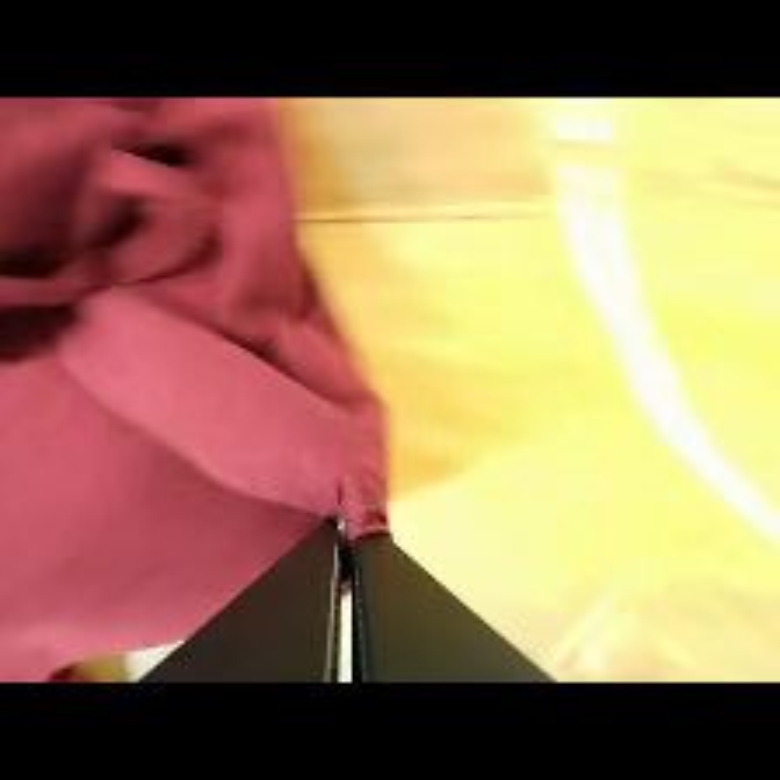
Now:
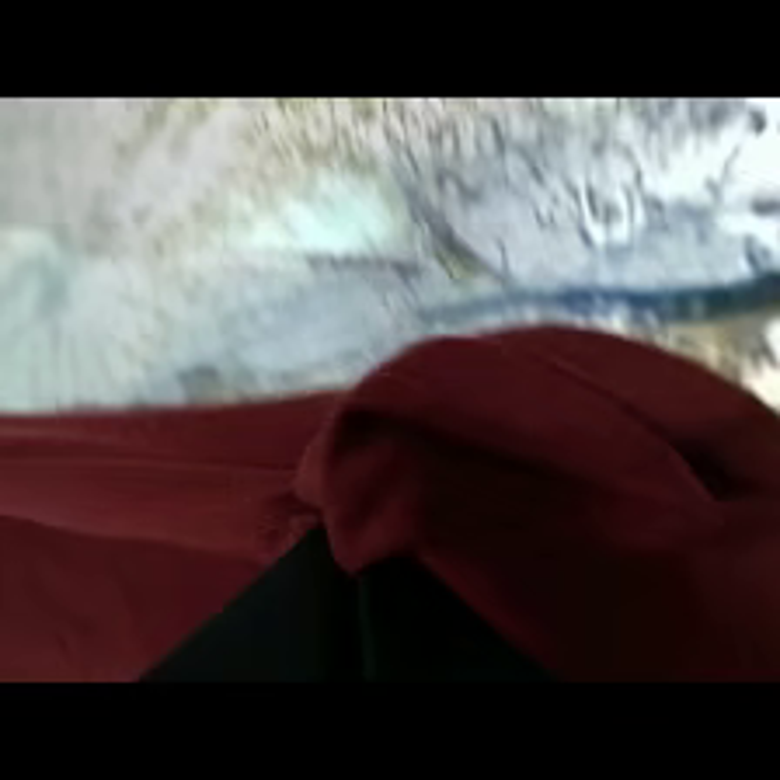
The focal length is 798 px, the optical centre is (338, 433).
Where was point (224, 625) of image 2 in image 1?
on the gripper
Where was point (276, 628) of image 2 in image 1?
on the gripper
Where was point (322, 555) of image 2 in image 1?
on the gripper
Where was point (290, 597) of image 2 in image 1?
on the gripper
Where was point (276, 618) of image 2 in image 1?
on the gripper
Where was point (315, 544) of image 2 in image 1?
on the gripper
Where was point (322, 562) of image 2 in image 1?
on the gripper
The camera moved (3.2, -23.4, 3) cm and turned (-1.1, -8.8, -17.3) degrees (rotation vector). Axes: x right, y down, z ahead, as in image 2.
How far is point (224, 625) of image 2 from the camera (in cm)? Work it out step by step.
Match in image 1: it moves with the camera, so can't triangulate
Depth by eye ≈ 14.0 cm
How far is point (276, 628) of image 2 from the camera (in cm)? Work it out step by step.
Match in image 1: it moves with the camera, so can't triangulate
Depth by eye ≈ 13.8 cm
